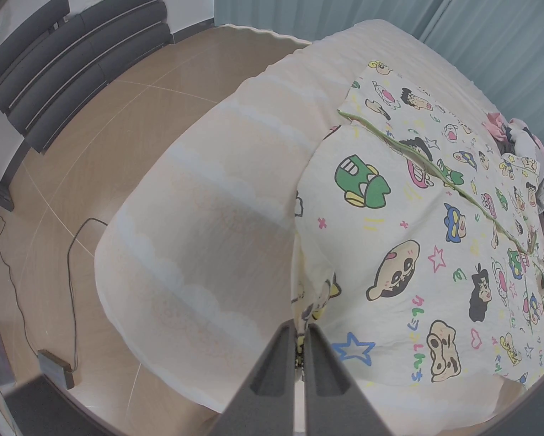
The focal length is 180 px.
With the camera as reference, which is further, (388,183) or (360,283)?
(388,183)

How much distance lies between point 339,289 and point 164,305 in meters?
0.114

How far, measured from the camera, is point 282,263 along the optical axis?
0.390ft

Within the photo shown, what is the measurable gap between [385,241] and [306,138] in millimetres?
118

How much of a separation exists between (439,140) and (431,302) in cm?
24.9

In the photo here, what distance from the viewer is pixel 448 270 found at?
0.111 metres

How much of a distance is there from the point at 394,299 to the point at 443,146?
26.2 centimetres

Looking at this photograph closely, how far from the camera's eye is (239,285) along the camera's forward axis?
0.369ft

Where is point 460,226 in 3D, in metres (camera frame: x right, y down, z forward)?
(0.191, 0.006, 0.129)

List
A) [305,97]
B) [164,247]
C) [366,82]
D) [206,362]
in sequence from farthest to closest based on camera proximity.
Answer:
[366,82]
[305,97]
[164,247]
[206,362]

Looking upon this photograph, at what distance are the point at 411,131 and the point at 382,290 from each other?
0.731 feet

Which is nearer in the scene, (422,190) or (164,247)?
(164,247)

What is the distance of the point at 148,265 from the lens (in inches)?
4.57

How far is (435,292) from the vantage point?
99mm

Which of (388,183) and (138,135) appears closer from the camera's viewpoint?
(388,183)

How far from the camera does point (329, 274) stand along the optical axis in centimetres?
10.1

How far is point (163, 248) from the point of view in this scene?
0.120 metres

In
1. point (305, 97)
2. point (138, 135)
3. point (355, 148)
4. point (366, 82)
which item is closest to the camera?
point (355, 148)

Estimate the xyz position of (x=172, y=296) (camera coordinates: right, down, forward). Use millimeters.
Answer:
(-66, 50, 109)

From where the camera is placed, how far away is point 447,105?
267 millimetres

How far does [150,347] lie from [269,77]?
0.309m

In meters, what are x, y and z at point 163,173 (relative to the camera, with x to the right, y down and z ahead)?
(-0.094, -0.038, 0.147)

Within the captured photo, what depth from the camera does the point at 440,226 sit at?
0.126m
